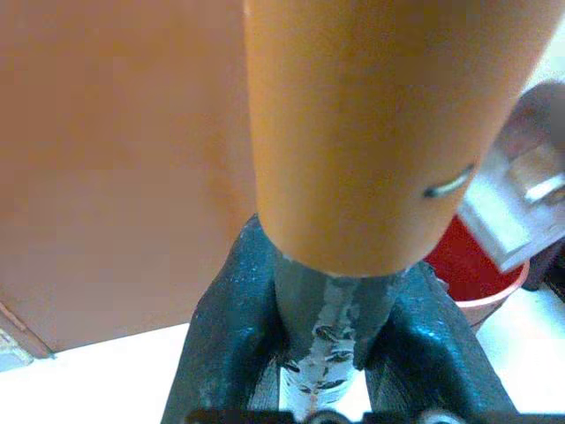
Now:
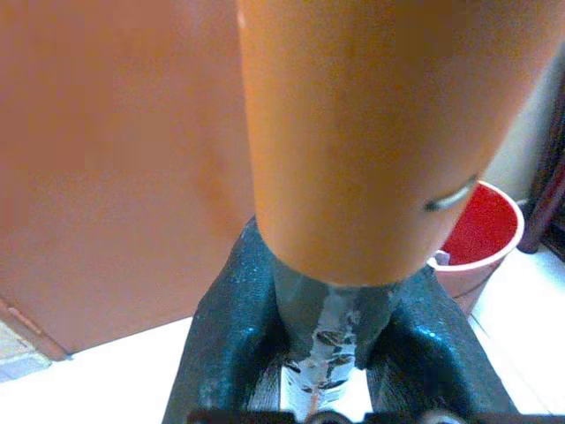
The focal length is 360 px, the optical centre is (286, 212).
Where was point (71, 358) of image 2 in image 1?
[54, 356]
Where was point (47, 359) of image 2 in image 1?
[28, 356]
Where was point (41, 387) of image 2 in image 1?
[21, 385]
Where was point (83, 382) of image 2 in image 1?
[65, 383]
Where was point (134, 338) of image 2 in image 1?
[122, 342]
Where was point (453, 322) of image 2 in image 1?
on the gripper
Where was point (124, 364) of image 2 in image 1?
[109, 368]
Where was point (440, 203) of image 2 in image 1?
on the gripper
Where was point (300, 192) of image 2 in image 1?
moved
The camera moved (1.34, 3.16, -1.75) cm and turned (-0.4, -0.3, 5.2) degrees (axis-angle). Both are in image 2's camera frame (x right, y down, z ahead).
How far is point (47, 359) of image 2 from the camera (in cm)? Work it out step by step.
In image 1: (28, 356)
Lens distortion: small
With the camera's turn undone = (28, 356) rotated by (0.4, 0.3, -5.2) degrees = (45, 375)
Parallax in y = 375 - 359 = 16 px
Pixels from centre = 375 - 212 = 163 px
Depth = (focal length * move down - pixels from centre * move ahead) / parallax = (360 * 3.16 - 163 * (-1.75)) / 16 = (1137.6 - (-285.25)) / 16 = 1422.85 / 16 = 88.9 cm
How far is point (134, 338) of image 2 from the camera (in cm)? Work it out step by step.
In image 1: (122, 342)
Lens distortion: small
With the camera's turn undone = (122, 342) rotated by (0.4, 0.3, -5.2) degrees = (137, 353)
Parallax in y = 353 - 338 = 15 px
Pixels from centre = 353 - 212 = 141 px
Depth = (focal length * move down - pixels from centre * move ahead) / parallax = (360 * 3.16 - 141 * (-1.75)) / 15 = (1137.6 - (-246.75)) / 15 = 1384.35 / 15 = 92.3 cm
